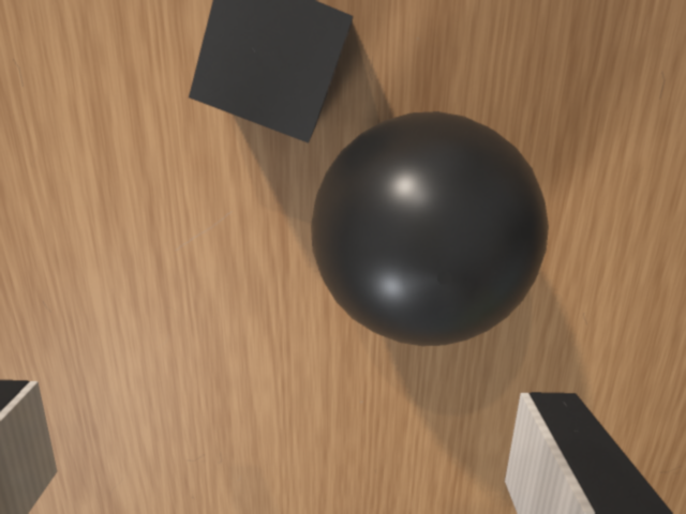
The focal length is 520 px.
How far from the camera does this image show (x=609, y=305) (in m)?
0.167

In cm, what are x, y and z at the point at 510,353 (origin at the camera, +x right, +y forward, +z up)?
(5.7, 17.5, -3.3)

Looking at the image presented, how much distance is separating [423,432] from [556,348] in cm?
5.5

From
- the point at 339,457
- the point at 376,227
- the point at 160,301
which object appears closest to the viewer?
the point at 376,227

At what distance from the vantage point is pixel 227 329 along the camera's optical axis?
173 mm

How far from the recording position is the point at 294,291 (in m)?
0.167

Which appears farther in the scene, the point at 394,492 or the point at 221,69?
the point at 394,492

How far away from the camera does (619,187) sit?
15.3 cm

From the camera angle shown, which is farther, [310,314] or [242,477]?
[242,477]

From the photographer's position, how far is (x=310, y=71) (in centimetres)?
11.5

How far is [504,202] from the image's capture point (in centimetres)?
10.3

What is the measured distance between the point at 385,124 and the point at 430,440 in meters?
0.124

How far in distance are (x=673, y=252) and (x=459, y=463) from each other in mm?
104

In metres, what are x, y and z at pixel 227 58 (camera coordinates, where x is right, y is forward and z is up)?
(-0.025, 0.114, 0.044)

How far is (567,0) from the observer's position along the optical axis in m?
0.134

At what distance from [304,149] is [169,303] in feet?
0.223

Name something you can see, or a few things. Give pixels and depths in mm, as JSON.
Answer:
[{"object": "cube", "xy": [270, 61], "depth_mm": 114}, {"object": "ball", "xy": [429, 228], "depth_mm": 101}]

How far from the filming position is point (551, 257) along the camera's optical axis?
0.530 feet
